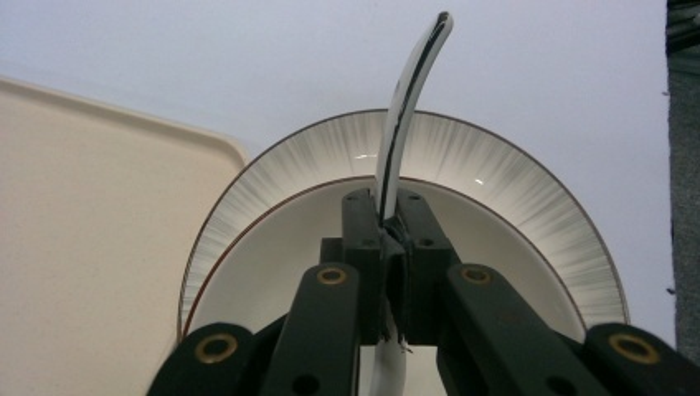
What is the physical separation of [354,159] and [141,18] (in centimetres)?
22.1

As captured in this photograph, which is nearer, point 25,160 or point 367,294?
point 367,294

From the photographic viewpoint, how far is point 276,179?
0.602 feet

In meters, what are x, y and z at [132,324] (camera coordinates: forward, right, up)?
(0.175, -0.106, -0.062)

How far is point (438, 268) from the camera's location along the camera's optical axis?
7.8 centimetres

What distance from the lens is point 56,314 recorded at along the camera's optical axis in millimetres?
180

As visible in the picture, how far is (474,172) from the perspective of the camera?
0.569 ft

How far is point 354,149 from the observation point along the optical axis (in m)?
0.19

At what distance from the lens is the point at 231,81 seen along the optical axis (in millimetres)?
243

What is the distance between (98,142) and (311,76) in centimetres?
14.1

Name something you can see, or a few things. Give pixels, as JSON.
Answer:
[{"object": "white spoon", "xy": [410, 108]}]

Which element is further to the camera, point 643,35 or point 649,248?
point 643,35

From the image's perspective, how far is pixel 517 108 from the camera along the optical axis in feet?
0.72

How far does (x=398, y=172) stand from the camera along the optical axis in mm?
102

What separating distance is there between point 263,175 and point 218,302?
8.0 centimetres

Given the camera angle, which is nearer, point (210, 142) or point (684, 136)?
point (210, 142)

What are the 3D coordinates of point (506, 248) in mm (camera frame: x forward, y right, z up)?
(111, 49, -15)

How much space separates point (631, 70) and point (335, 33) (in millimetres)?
195
